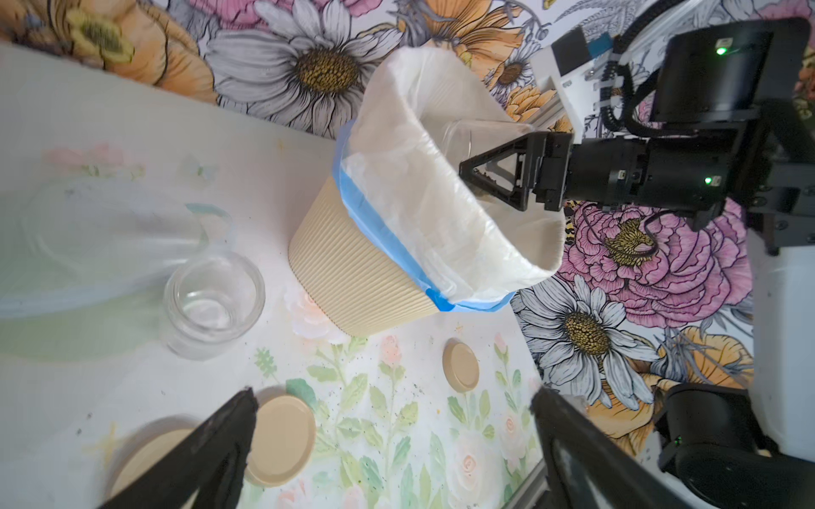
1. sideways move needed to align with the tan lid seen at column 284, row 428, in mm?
About 132 millimetres to the left, I think.
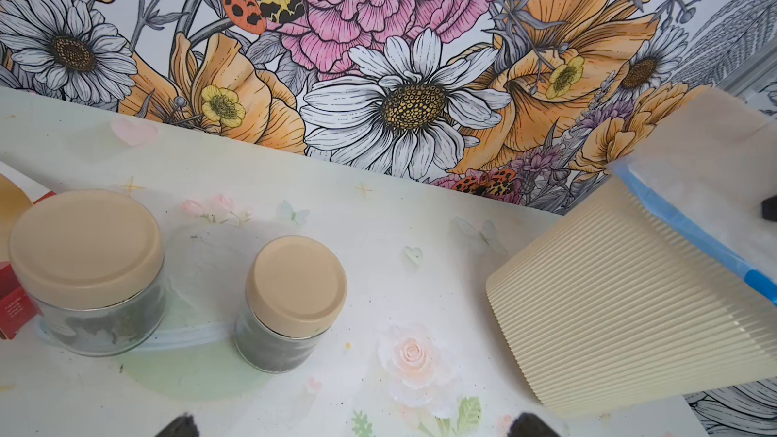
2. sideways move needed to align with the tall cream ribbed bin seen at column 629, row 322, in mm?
About 273 millimetres to the right, I think.
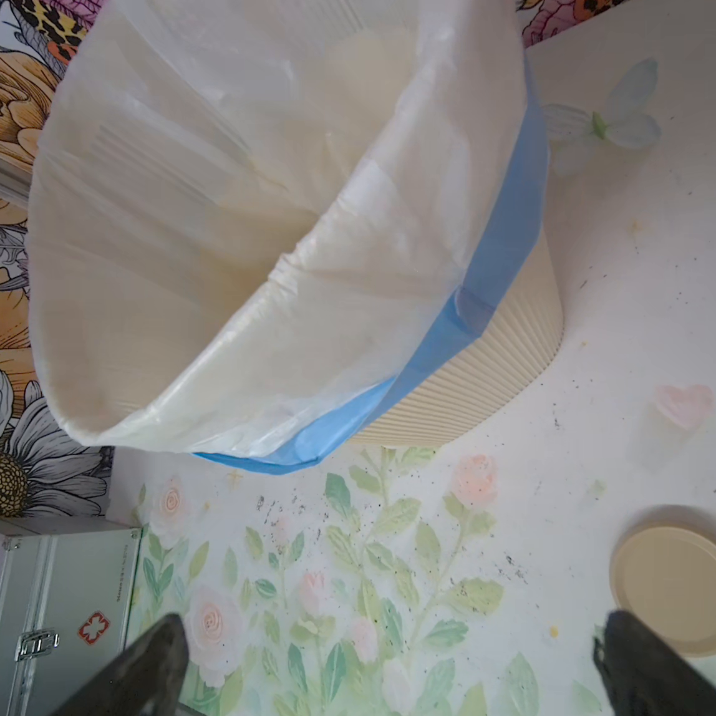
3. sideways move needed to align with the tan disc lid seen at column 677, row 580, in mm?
About 199 millimetres to the right, I think.
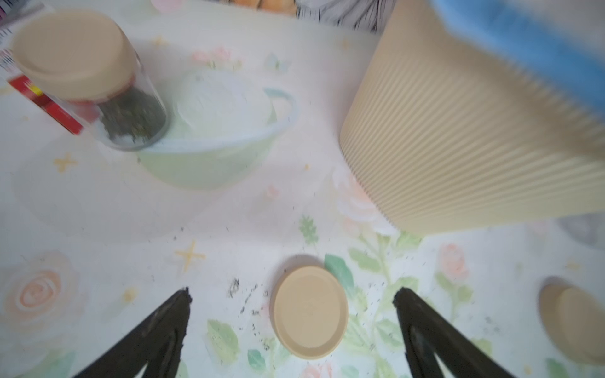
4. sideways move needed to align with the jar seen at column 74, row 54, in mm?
About 190 millimetres to the left, I think.
